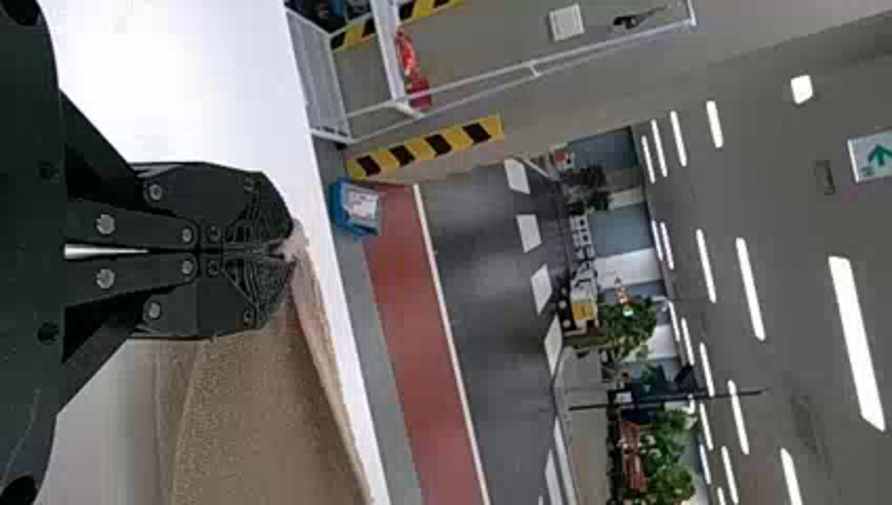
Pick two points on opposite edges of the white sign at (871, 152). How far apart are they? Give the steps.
True size ≈ 22.7 cm
Edges: (868, 135), (877, 178)
Apparent size = sqrt((877 - 868)^2 + (178 - 135)^2) = 44 px
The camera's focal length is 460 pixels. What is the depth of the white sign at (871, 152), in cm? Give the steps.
Depth = focal length * true size / apparent size = 460 * 22.7 / 44 = 237.3 cm
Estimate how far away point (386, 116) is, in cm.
212.8
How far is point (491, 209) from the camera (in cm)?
517.1
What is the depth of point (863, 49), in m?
1.956
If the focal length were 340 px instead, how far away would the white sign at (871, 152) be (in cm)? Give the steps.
Depth = focal length * true size / apparent size = 340 * 22.7 / 44 = 175.4 cm
